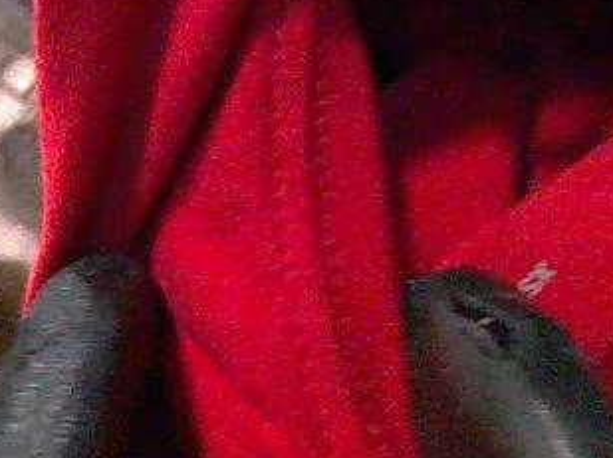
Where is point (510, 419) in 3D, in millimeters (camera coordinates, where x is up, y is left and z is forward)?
(-17, -17, 72)

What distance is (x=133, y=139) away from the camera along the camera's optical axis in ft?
0.319

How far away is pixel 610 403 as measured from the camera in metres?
0.072

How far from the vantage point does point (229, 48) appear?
0.312 ft

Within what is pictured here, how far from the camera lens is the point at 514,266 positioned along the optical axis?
103 mm

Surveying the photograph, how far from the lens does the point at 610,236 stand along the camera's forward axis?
10.1 cm

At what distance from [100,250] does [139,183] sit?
0.034 feet

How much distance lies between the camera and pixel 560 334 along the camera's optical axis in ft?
0.257

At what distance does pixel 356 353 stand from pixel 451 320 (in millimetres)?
13

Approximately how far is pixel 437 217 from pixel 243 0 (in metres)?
0.039

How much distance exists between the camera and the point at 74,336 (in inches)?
3.06

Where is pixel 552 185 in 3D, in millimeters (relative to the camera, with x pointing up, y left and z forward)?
(6, -31, 108)

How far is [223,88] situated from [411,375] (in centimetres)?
4.0

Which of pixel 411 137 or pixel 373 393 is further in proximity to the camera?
pixel 411 137

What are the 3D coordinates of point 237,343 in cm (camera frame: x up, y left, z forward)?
(-1.3, 0.8, 9.2)

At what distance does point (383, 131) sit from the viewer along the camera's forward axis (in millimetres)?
114

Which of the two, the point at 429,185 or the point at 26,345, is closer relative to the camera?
the point at 26,345

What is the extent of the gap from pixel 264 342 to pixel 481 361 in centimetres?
2.5

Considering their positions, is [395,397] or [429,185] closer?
[395,397]

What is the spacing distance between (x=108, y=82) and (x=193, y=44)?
0.036 ft

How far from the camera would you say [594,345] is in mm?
98
